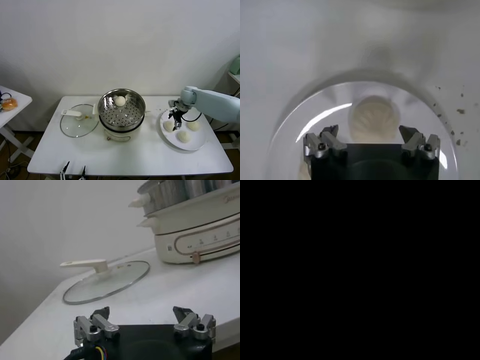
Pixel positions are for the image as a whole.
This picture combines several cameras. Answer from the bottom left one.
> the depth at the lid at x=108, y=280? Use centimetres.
49.9 centimetres
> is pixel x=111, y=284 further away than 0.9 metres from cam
nope
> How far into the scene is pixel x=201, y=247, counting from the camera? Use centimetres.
35.1 centimetres
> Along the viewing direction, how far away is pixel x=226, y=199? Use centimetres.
31.4 centimetres
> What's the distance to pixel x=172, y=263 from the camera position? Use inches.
16.8 inches
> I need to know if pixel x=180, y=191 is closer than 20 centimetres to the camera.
nope
